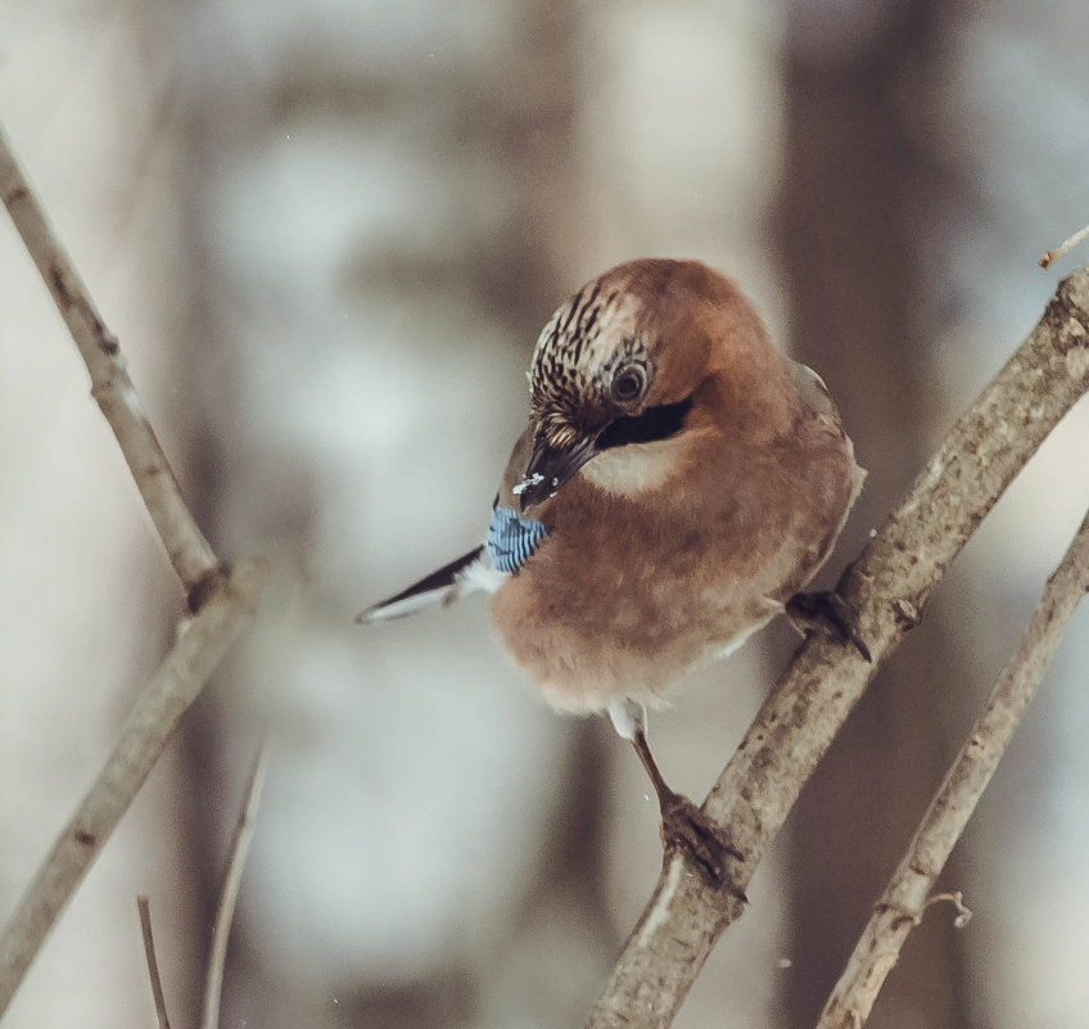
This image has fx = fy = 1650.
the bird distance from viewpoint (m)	0.55
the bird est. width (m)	0.11
